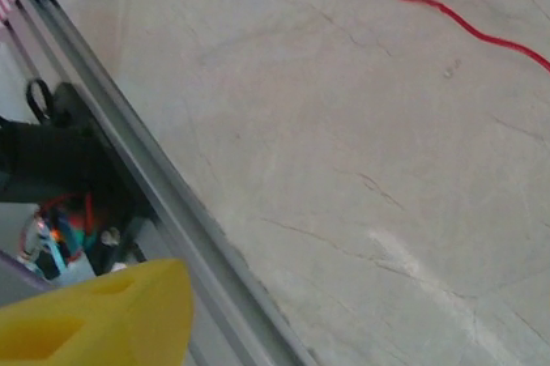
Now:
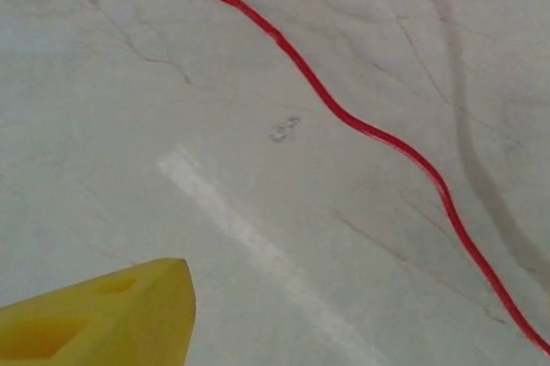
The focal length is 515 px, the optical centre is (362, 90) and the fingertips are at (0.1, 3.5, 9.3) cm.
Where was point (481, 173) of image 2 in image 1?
out of view
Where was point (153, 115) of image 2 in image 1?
[369, 79]
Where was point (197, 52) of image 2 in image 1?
[393, 35]
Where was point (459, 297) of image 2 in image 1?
out of view
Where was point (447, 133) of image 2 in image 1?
out of view
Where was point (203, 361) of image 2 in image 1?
[410, 233]
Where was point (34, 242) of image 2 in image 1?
[301, 173]
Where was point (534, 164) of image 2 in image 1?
out of view
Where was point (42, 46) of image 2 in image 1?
[301, 53]
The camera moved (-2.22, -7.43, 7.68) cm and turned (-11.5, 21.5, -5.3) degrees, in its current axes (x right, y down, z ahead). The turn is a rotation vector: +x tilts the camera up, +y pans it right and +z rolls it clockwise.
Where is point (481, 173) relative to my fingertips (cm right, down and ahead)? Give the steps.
Match in image 1: out of view, so can't triangulate
Depth ~ 15.4 cm
Right of the camera = (x - centre x) * depth / focal length = (481 - 362) * 15.4 / 515 = 3.6 cm
Down from the camera = (y - centre y) * depth / focal length = (173 - 90) * 15.4 / 515 = 2.5 cm
From the fingertips = (right, down, depth) - fingertips = (3.6, 2.5, 15.4) - (0.1, 3.5, 9.3) = (3.5, -1.0, 6.1) cm
Between the fingers? no
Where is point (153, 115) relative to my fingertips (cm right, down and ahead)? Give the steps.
Match in image 1: (369, 79)
Lens distortion: small
Without the rotation = (369, 79) rotated by (11.5, -21.5, 5.3) degrees = (171, -41)
Shift in y = -41 - 115 = -156 px
Pixels from centre = -41 - 90 = -131 px
Depth = (focal length * move down - pixels from centre * move ahead) / shift = (515 * (-7.43) - (-131) * 7.68) / (-156) = (-3826.45 - (-1006.08)) / (-156) = -2820.37 / (-156) = 18.1 cm
Right of the camera = (x - centre x) * depth / focal length = (153 - 362) * 18.1 / 515 = -7.3 cm
Down from the camera = (y - centre y) * depth / focal length = (115 - 90) * 18.1 / 515 = 0.9 cm
From the fingertips = (right, down, depth) - fingertips = (-7.3, 0.9, 18.1) - (0.1, 3.5, 9.3) = (-7.4, -2.6, 8.8) cm
Between the fingers? no
